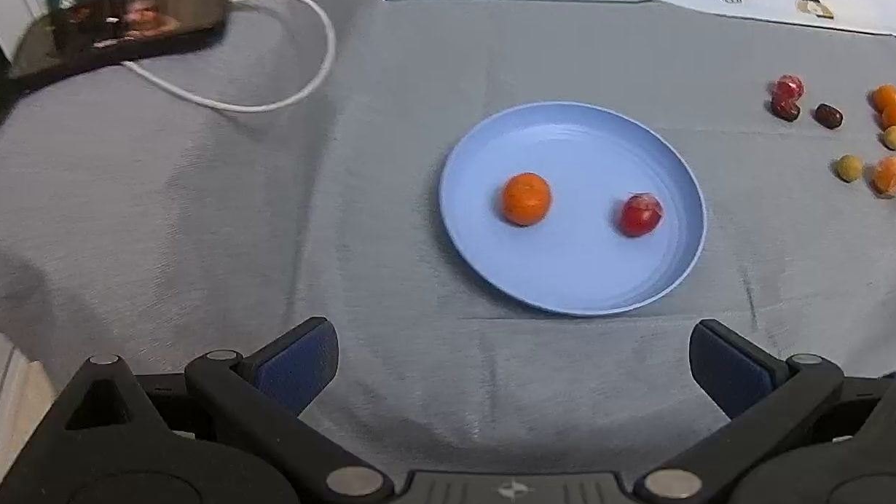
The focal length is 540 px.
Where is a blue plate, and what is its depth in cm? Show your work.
Position in the image: (460, 172)
Endpoints: (438, 192), (705, 225)
Apparent span = sqrt((705 - 438)**2 + (225 - 192)**2) = 269 px
Physical span ~ 20.3 cm
Depth = focal length * physical span / apparent span = 540 * 20.3 / 269 = 40.8 cm
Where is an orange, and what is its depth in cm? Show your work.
Position in the image: (525, 198)
Endpoints: (524, 172), (527, 226)
Apparent span = sqrt((527 - 524)**2 + (226 - 172)**2) = 54 px
Physical span ~ 3.9 cm
Depth = focal length * physical span / apparent span = 540 * 3.9 / 54 = 39.0 cm
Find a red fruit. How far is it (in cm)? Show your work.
Position in the image: (639, 214)
Endpoints: (621, 233), (657, 198)
Apparent span = sqrt((657 - 621)**2 + (233 - 198)**2) = 50 px
Physical span ~ 3.8 cm
Depth = focal length * physical span / apparent span = 540 * 3.8 / 50 = 41.0 cm
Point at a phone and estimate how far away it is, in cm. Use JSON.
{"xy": [121, 22], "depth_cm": 26.8}
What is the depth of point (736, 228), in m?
0.419
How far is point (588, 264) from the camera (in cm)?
38.7
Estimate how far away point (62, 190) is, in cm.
20.4
